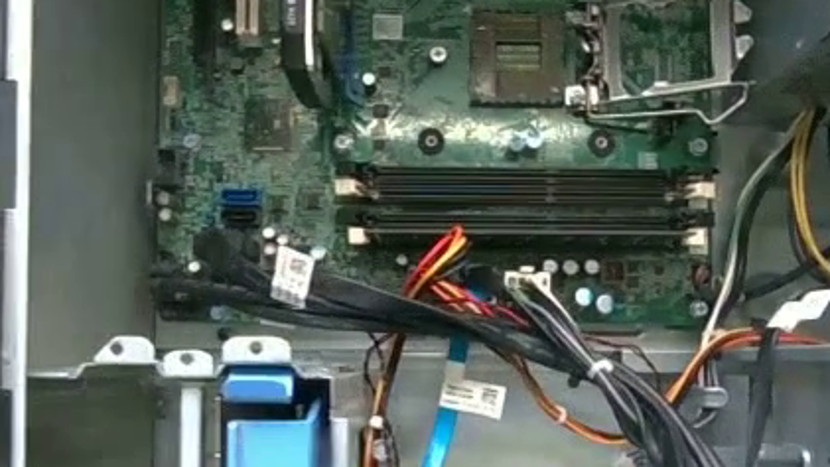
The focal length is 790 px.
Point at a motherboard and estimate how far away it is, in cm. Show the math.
Position in the image: (416, 48)
Edges: (162, 68), (725, 96)
Size in pixels = √((725 - 162)² + (96 - 68)²) = 564 px
True size ≈ 24.3 cm
Distance = focal length × true size / size in pixels = 790 × 24.3 / 564 = 34.0 cm
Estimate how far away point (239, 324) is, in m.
0.350
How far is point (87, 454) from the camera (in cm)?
28.2
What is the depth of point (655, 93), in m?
0.329
